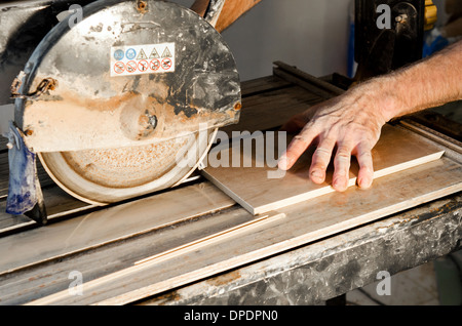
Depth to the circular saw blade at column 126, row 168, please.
The camera is 1.433 meters from the circular saw blade at column 126, row 168.
